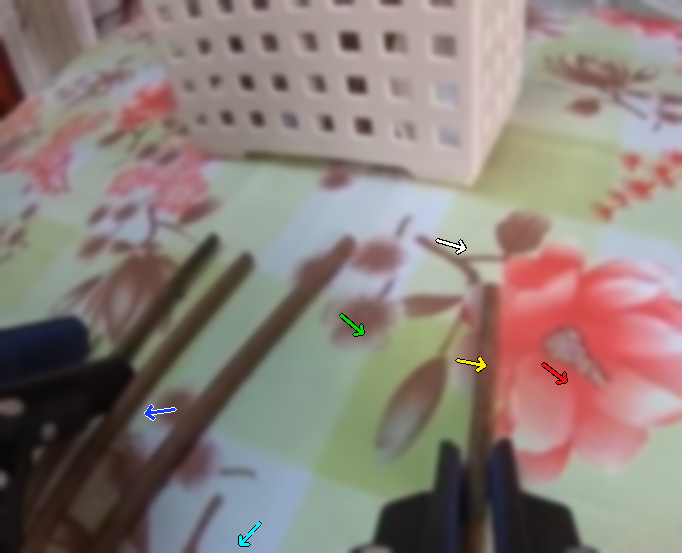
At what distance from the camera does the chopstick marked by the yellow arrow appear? Approximately 14.4 centimeters.
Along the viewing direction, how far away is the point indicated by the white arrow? Approximately 17.6 centimeters.
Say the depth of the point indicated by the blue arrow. Approximately 15.9 centimeters.
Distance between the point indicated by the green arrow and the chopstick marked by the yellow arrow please Approximately 3.9 centimeters.
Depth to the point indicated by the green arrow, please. Approximately 16.1 centimeters.
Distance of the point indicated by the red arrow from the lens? Approximately 13.5 centimeters.
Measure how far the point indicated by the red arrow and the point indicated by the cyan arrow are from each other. Approximately 9.9 centimeters.
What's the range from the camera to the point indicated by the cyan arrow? Approximately 12.4 centimeters.
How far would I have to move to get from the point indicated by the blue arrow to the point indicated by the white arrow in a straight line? Approximately 11.9 centimeters.
